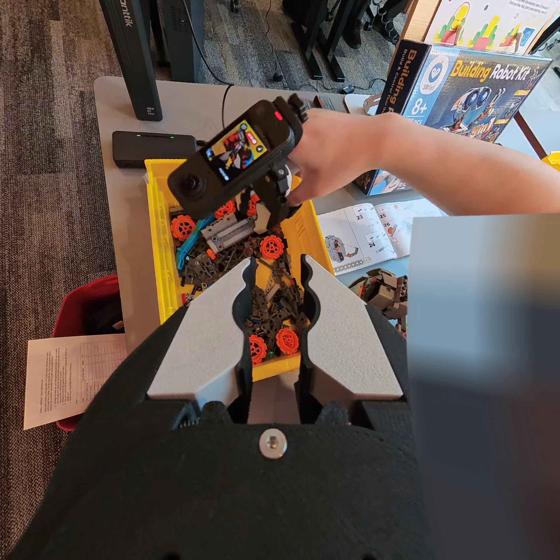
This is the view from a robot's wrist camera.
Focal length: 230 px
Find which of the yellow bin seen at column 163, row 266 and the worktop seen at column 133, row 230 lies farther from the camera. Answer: the worktop
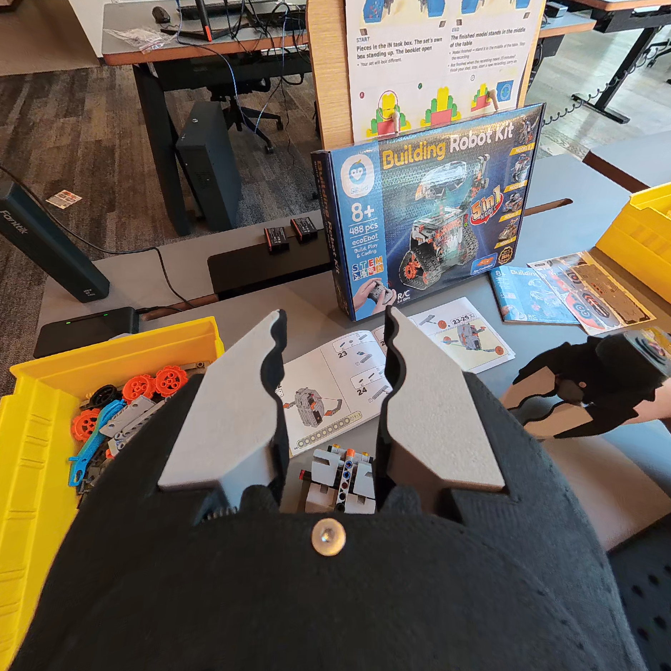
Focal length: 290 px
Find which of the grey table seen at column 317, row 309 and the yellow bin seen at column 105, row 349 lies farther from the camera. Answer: the grey table
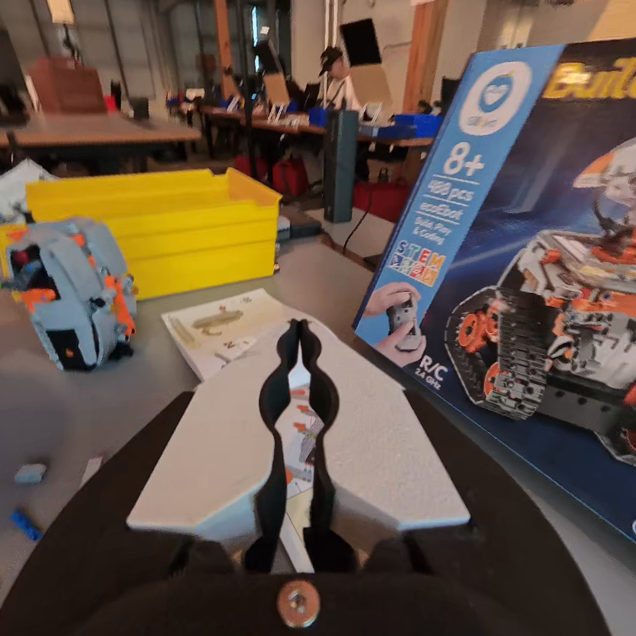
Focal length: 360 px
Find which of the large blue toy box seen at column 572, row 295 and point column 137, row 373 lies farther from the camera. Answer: point column 137, row 373
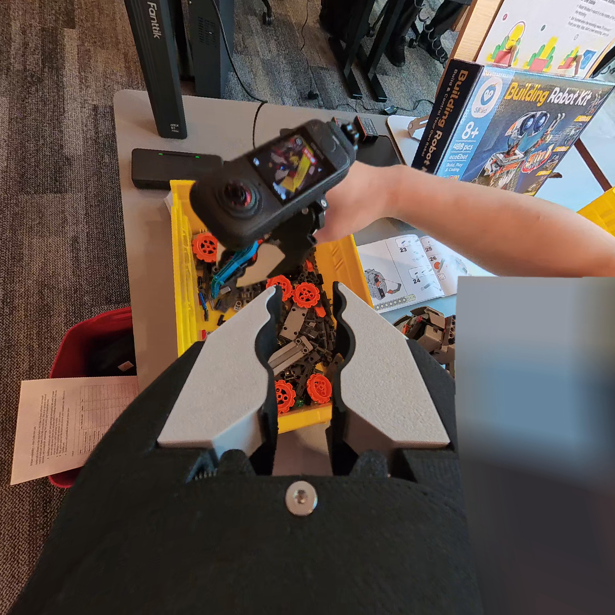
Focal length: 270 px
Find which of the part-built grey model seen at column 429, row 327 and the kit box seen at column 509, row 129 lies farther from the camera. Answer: the kit box
